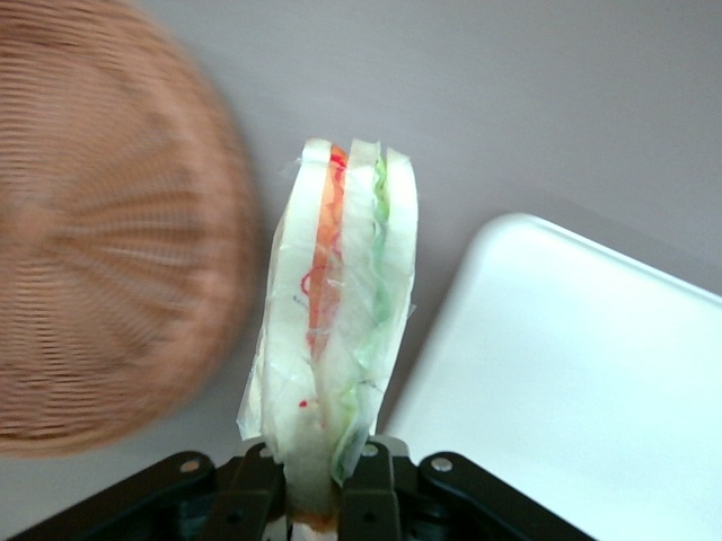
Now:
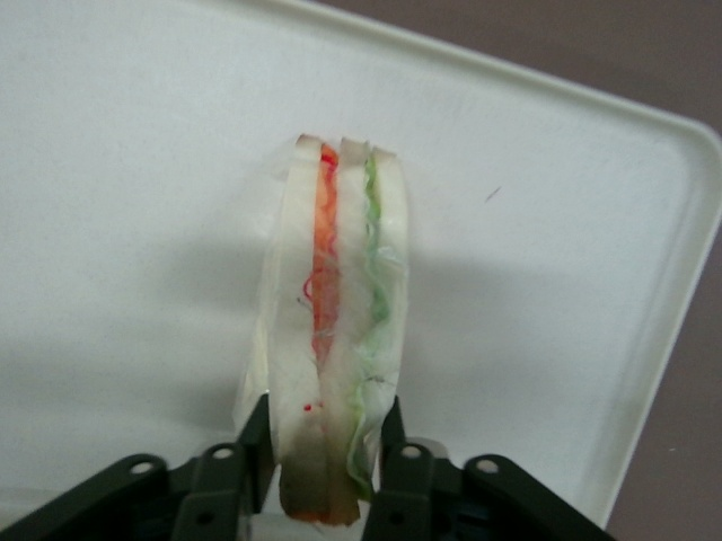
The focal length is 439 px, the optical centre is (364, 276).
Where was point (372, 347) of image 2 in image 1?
moved
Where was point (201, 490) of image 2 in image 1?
on the gripper
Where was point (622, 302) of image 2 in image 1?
out of view
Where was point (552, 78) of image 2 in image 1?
out of view
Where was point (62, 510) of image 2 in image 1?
on the gripper
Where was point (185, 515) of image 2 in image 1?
on the gripper
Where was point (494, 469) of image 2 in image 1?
on the gripper
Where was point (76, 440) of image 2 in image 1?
hidden
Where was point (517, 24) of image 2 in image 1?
out of view
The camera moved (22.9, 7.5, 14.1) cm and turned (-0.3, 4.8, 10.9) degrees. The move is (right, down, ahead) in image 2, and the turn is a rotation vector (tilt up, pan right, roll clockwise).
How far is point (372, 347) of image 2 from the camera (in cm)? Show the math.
Match in image 1: it moved, so can't triangulate
Depth by eye ≈ 13.7 cm
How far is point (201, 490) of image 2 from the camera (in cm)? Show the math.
Match in image 1: it moves with the camera, so can't triangulate
Depth by eye ≈ 10.0 cm
